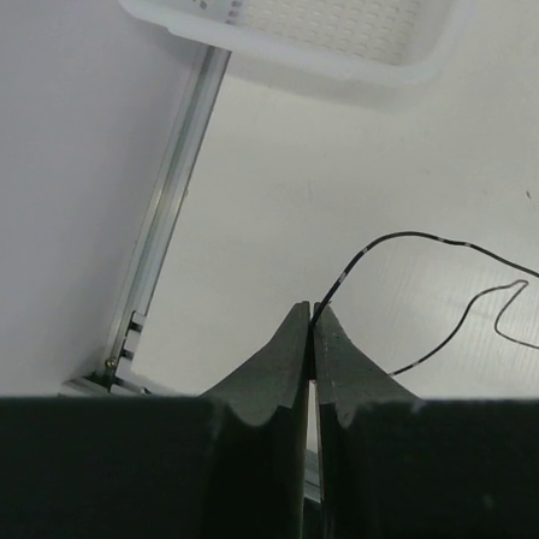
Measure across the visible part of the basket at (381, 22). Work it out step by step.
Actual span ~ 22.1 cm
Edges: (155, 23), (465, 23)
Span in pixels = 465 - 155 = 310 px
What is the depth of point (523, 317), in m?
0.39
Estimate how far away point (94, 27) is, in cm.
36.3
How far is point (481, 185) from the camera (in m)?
0.40
